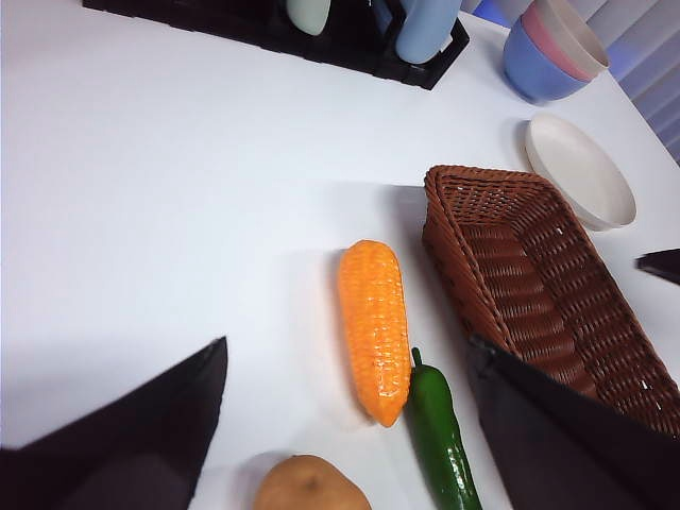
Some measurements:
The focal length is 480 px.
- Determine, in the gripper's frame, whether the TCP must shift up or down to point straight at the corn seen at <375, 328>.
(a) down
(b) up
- a
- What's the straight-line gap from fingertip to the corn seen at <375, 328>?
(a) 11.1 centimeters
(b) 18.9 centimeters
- b
